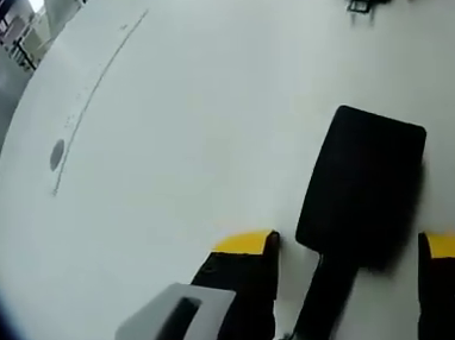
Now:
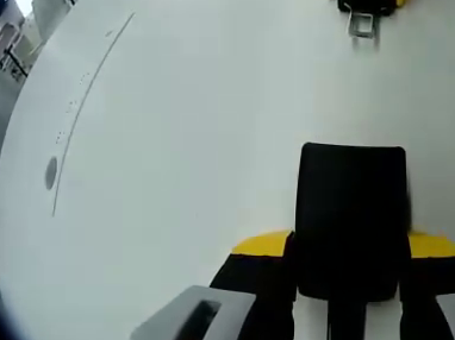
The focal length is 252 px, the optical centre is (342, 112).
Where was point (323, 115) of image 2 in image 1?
[323, 103]
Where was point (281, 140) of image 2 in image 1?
[282, 125]
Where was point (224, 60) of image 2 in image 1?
[232, 52]
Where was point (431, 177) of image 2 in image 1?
[428, 163]
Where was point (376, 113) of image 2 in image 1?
[375, 101]
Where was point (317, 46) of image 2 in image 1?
[321, 41]
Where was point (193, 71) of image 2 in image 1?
[202, 62]
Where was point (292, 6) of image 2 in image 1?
[298, 5]
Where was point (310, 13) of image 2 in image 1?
[315, 11]
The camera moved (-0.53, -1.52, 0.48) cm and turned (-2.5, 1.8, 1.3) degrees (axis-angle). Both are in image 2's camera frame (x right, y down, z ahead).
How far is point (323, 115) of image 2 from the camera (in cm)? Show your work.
Same point in image 1: (323, 103)
Lens distortion: small
With the camera's turn undone = (323, 103) rotated by (2.5, -1.8, -1.3) degrees = (315, 92)
Parallax in y = 92 − 115 = -23 px
Pixels from centre = 92 − 112 = -20 px
Depth = (focal length × move down − pixels from centre × move ahead) ÷ parallax = (252 × (-1.52) − (-20) × 0.48) ÷ (-23) = (-383.04 − (-9.6)) ÷ (-23) = -373.44 ÷ (-23) = 16.2 cm
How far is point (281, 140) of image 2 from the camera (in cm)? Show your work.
Same point in image 1: (282, 125)
Lens distortion: small
With the camera's turn undone = (282, 125) rotated by (2.5, -1.8, -1.3) degrees = (274, 116)
Parallax in y = 116 − 140 = -24 px
Pixels from centre = 116 − 112 = 4 px
Depth = (focal length × move down − pixels from centre × move ahead) ÷ parallax = (252 × (-1.52) − 4 × 0.48) ÷ (-24) = (-383.04 − 1.92) ÷ (-24) = -384.96 ÷ (-24) = 16.0 cm
